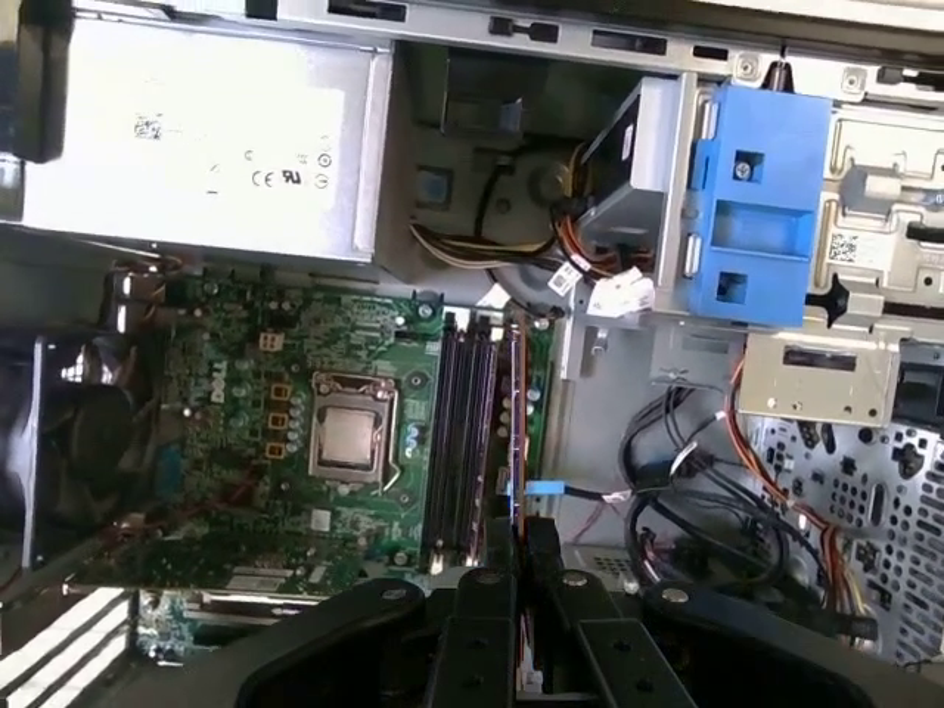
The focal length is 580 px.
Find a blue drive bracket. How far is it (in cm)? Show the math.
Pixel: (758, 170)
Edges: (739, 320), (768, 92)
Size in pixels = √((768 - 739)² + (320 - 92)²) = 230 px
Actual size ≈ 8.1 cm
Distance = focal length · actual size / size in pixels = 580 · 8.1 / 230 = 20.4 cm
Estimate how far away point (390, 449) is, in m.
0.363
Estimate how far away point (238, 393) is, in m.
0.355
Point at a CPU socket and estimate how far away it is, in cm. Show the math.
Pixel: (356, 406)
Edges: (347, 483), (355, 376)
Size in pixels = √((355 - 347)² + (483 - 376)²) = 107 px
Actual size ≈ 6.7 cm
Distance = focal length · actual size / size in pixels = 580 · 6.7 / 107 = 36.3 cm
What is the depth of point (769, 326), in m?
0.217
